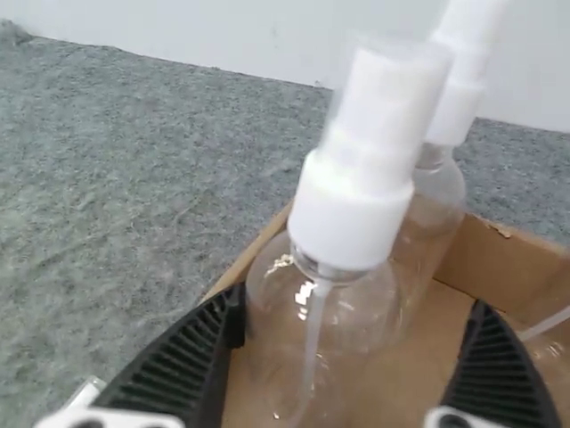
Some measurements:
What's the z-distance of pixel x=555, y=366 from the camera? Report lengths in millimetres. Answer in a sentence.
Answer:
Seen from the camera, pixel x=555, y=366 lies at a depth of 184 millimetres.
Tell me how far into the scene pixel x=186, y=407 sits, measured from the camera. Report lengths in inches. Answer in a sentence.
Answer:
Pixel x=186, y=407 has a depth from the camera of 3.3 inches.
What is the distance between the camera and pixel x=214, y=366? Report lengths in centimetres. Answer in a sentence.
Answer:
Looking through the camera, pixel x=214, y=366 is about 9.4 centimetres away.
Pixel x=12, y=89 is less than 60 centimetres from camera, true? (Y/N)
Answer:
Y
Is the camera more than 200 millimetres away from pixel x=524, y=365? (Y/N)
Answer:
N
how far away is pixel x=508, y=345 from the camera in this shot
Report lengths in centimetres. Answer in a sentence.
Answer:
In this image, the depth of pixel x=508, y=345 is roughly 9.3 centimetres.
